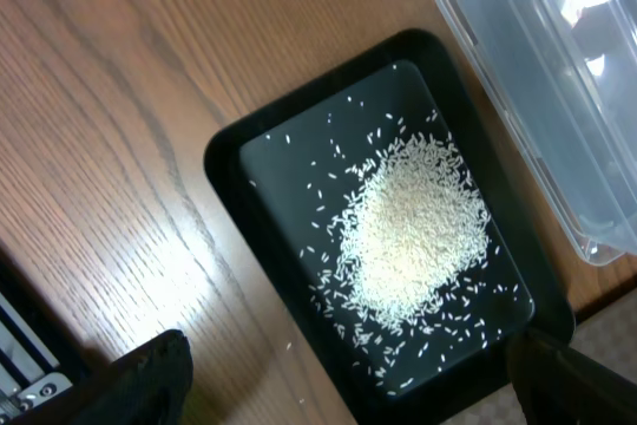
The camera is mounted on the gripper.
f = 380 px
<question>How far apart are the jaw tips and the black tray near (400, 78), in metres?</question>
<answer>I estimate 0.251 metres.</answer>
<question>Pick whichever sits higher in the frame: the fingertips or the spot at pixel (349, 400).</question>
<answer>In the frame, the fingertips appear higher than the spot at pixel (349, 400).</answer>
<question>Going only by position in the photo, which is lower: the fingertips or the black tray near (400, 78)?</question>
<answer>The fingertips are lower in the photo.</answer>
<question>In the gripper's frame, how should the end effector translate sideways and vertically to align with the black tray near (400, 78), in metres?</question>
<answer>Shift 0.042 metres to the right and 0.035 metres up.</answer>
